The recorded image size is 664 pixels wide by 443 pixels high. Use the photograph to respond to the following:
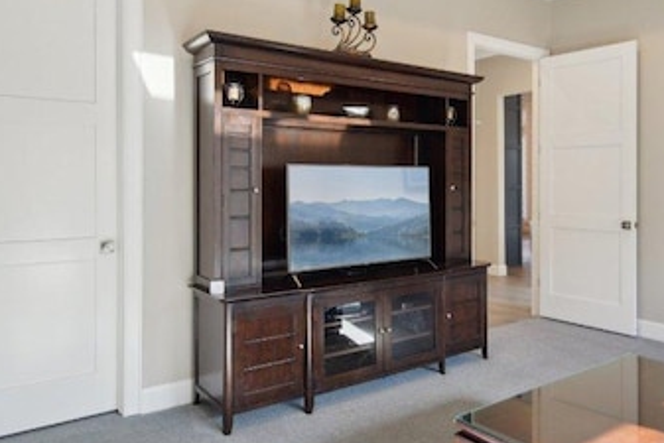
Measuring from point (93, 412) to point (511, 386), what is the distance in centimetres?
236

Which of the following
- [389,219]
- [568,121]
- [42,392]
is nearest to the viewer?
[42,392]

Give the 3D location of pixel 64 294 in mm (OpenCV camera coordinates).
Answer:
(-1358, 367, 3172)

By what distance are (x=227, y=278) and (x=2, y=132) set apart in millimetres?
1282

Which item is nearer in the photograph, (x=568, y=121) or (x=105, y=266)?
(x=105, y=266)

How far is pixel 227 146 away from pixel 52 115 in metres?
0.87

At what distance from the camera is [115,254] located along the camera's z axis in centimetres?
327

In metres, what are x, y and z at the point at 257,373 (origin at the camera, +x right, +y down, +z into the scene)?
(-0.37, 0.77, 3.07)

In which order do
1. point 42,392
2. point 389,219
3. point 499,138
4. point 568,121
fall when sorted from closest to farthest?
point 42,392 → point 389,219 → point 568,121 → point 499,138

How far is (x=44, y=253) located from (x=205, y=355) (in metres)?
0.97

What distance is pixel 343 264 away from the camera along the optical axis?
11.6ft

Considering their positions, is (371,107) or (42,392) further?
(371,107)

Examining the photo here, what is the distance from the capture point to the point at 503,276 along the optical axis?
7282 mm

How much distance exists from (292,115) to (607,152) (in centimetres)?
275

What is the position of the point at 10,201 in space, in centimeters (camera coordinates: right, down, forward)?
(-154, -11, 301)

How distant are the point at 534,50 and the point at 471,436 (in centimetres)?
401

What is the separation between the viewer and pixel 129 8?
316cm

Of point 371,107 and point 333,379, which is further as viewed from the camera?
point 371,107

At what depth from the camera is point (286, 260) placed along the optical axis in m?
3.44

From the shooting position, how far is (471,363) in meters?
3.93

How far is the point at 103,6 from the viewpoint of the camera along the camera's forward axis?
10.4ft

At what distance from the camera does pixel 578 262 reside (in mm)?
4766

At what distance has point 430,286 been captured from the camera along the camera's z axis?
12.0ft
